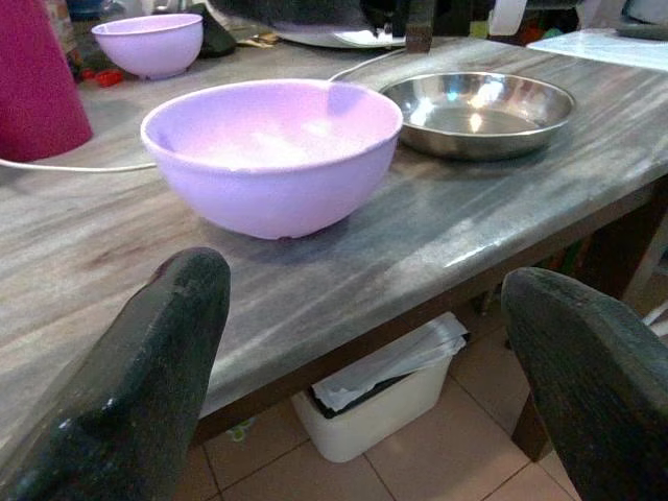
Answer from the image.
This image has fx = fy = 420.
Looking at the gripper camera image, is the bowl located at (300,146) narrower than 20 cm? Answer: yes
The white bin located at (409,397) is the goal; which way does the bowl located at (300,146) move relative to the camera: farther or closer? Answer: farther
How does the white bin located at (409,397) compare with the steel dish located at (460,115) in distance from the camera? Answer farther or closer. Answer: farther
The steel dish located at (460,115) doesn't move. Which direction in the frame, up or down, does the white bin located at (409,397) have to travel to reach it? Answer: up
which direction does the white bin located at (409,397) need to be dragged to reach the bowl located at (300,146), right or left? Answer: left
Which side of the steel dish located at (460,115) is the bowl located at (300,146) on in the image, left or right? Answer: left
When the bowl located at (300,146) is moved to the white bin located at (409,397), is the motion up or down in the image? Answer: down
